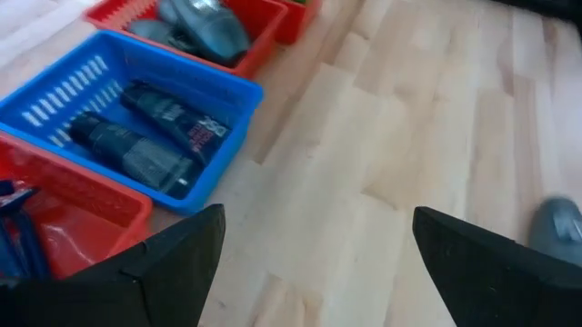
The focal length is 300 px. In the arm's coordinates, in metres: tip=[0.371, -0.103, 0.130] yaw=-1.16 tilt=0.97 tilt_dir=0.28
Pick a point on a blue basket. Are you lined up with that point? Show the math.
Blue basket: at (218, 155)
Spot straight below the gripper: (277, 290)
Error right in the picture ≈ -0.048 m
Error up in the picture ≈ 0.069 m
Picture right, in the arm's axes = (cos(yaw), sin(yaw)) = (cos(-1.16), sin(-1.16)) = (0.399, -0.917)
Picture up, in the arm's axes = (-sin(yaw), cos(yaw)) = (0.917, 0.399)
Move = error right × picture right + error up × picture up = -0.048 × (0.399, -0.917) + 0.069 × (0.917, 0.399) = (0.044, 0.072) m
Target = tip + move = (0.371, -0.103) + (0.044, 0.072) = (0.415, -0.031) m
Distance to move = √(0.044² + 0.072²) = 0.084 m
Lined up (within 0.02 m)? 0.084 ≥ 0.02, so no
